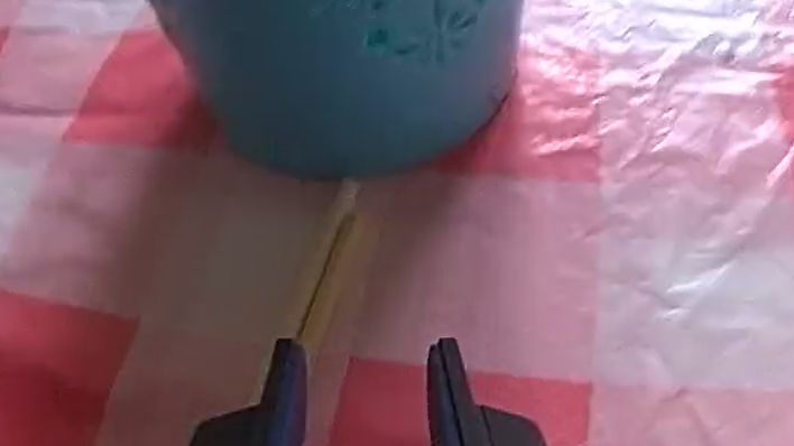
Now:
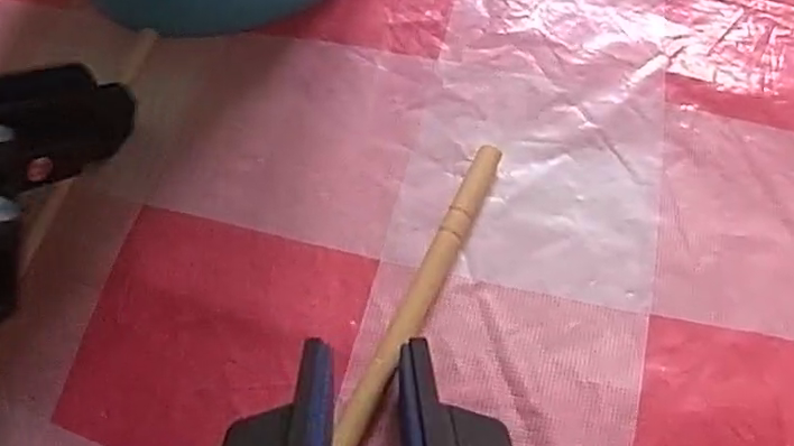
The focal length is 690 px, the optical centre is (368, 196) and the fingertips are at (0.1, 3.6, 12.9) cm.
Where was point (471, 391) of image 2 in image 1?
out of view
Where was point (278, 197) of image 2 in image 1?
[484, 334]
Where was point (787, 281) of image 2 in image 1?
out of view
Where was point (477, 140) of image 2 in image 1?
[652, 259]
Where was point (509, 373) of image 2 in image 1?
out of view
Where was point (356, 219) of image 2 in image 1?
[561, 346]
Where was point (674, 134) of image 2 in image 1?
out of view
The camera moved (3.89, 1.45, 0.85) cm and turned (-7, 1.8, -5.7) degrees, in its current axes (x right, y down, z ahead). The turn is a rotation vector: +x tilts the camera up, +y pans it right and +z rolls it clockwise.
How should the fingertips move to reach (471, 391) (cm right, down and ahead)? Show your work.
Match in image 1: out of view, so can't triangulate
Estimated depth ≈ 12.2 cm
Right of the camera ≈ 1.9 cm
Down from the camera ≈ 3.6 cm
From the fingertips = (right, down, depth) - fingertips = (1.9, 3.6, 12.2) - (0.1, 3.6, 12.9) = (1.8, 0.0, -0.7) cm
Between the fingers? yes
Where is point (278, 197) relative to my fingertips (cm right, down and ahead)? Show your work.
Match in image 1: (484, 334)
Lens distortion: small
Without the rotation = (484, 334) rotated by (7, -1.8, 5.7) degrees = (450, 257)
Shift in x = 450 - 278 = 172 px
Pixels from centre = 450 - 368 = 82 px
Depth = (focal length · move right - pixels from centre · move ahead) / shift = (690 · 3.89 - 82 · 0.85) / 172 = (2684.1 - 69.7) / 172 = 2614.4 / 172 = 15.2 cm
Right of the camera = (x - centre x) · depth / focal length = (278 - 368) · 15.2 / 690 = -2.0 cm
Down from the camera = (y - centre y) · depth / focal length = (197 - 196) · 15.2 / 690 = 0.0 cm
From the fingertips = (right, down, depth) - fingertips = (-2.0, 0.0, 15.2) - (0.1, 3.6, 12.9) = (-2.1, -3.6, 2.3) cm
Between the fingers? no
